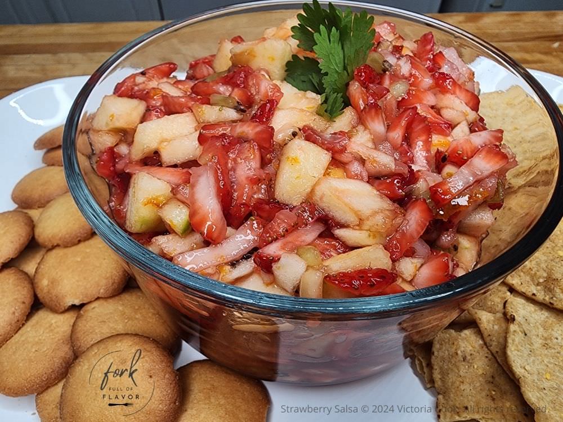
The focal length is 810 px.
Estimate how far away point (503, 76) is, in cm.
33.9
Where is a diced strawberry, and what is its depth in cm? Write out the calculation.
Location: (243, 180)
Edge pixels: (236, 226), (250, 140)
Span in pixels = sqrt((250 - 236)^2 + (226 - 140)^2) = 87 px
Real span ≈ 2.8 cm
Depth = focal length * real span / span in pixels = 810 * 2.8 / 87 = 26.1 cm
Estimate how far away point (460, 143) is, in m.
0.280
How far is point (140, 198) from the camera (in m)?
0.264
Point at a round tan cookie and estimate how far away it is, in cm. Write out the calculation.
Location: (121, 321)
Edge pixels: (75, 321), (165, 321)
Span in pixels = 165 - 75 = 90 px
Real span ≈ 3.4 cm
Depth = focal length * real span / span in pixels = 810 * 3.4 / 90 = 30.6 cm
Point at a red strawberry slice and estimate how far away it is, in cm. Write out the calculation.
Location: (206, 204)
Edge pixels: (201, 166), (212, 242)
Span in pixels = sqrt((212 - 201)^2 + (242 - 166)^2) = 77 px
Real span ≈ 2.4 cm
Depth = focal length * real span / span in pixels = 810 * 2.4 / 77 = 25.2 cm
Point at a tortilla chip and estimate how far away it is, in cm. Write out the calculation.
Location: (523, 133)
Edge pixels: (501, 92), (548, 182)
Span in pixels = sqrt((548 - 501)^2 + (182 - 92)^2) = 102 px
Real span ≈ 4.0 cm
Depth = focal length * real span / span in pixels = 810 * 4.0 / 102 = 31.8 cm
